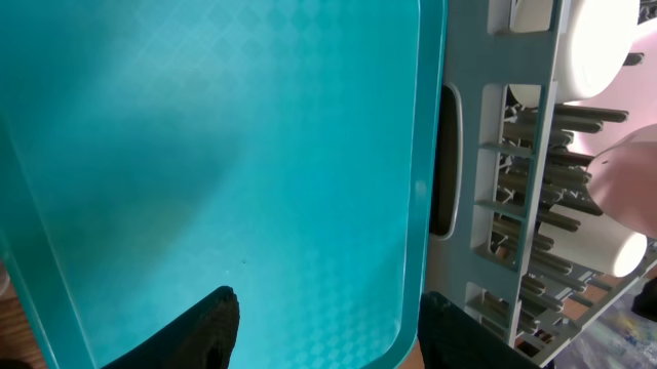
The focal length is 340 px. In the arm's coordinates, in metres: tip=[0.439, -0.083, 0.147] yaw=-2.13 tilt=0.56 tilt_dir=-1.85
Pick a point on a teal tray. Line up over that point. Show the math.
Teal tray: at (218, 132)
Going straight down, the gripper lands at: (208, 176)
Gap right in the image ≈ 0.009 m
Gap up in the image ≈ 0.028 m
Image right, in the arm's axes = (cos(yaw), sin(yaw)) = (cos(-2.13), sin(-2.13)) = (-0.531, -0.848)
Image up, in the arm's axes = (-sin(yaw), cos(yaw)) = (0.848, -0.531)
Move = gap right · image right + gap up · image up = 0.009 · (-0.531, -0.848) + 0.028 · (0.848, -0.531) = (0.019, -0.022) m
Goal = tip + move = (0.439, -0.083) + (0.019, -0.022) = (0.458, -0.105) m
Length of the move = √(0.019² + (-0.022)²) = 0.029 m
Lined up to begin with (within 0.02 m)? 0.029 ≥ 0.02, so no
